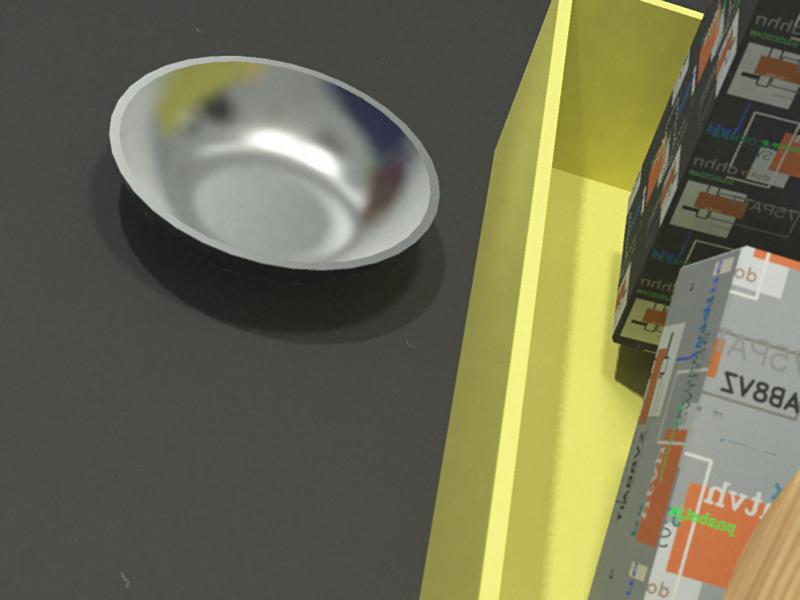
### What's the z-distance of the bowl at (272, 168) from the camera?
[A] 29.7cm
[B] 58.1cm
B

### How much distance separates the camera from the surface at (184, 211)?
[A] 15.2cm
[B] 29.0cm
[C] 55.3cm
C

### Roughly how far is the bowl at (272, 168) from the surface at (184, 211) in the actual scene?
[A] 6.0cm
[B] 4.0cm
B

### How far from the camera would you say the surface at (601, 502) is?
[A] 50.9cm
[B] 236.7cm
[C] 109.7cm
A

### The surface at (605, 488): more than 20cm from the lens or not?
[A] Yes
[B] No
A

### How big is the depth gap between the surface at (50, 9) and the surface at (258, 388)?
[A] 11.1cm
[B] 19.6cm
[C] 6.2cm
A

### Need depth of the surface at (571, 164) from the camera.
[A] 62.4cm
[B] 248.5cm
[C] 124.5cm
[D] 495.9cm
A

